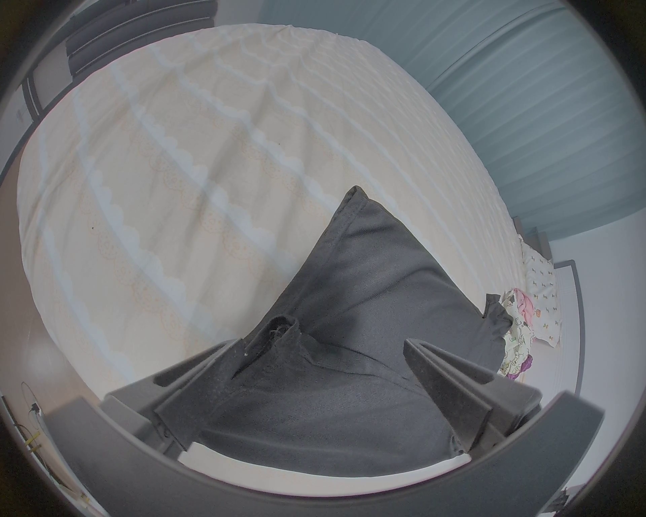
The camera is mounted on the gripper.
> what depth is the point at (334, 210) at
1. 10.8 cm
2. 17.4 cm
2.
> Tell me the distance from the viewpoint to the point at (471, 317).
1. 52.4 cm
2. 12.0 cm
3. 109.4 cm
4. 25.1 cm
4.
> i need the depth for the point at (199, 308)
1. 5.9 cm
2. 19.9 cm
3. 3.2 cm
4. 10.9 cm
4.
